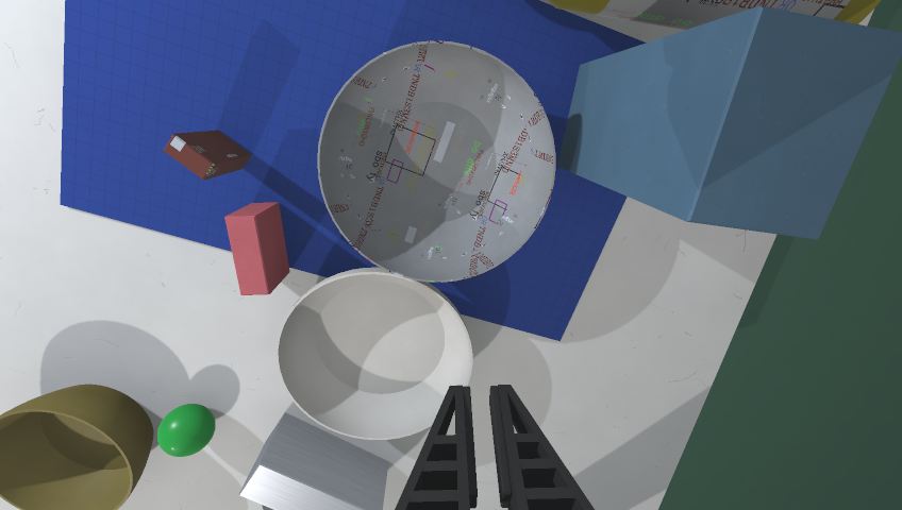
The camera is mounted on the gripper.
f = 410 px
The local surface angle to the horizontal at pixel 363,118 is 44 degrees.
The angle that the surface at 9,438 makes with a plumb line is 14 degrees.
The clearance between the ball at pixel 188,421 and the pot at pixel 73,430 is 0.6 inches.
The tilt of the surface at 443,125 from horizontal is 0 degrees.
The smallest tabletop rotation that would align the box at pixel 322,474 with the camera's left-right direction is 34 degrees.
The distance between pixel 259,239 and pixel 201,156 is 2.2 inches.
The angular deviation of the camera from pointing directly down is 19 degrees.
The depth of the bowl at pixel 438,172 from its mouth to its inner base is 1.6 inches.
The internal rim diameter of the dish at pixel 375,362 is 5.5 inches.
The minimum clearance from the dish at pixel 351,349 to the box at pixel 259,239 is 0.7 inches.
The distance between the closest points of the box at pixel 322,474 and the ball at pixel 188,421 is 1.6 inches.
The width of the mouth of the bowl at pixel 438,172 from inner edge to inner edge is 5.4 inches.
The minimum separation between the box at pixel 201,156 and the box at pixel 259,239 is 0.9 inches.
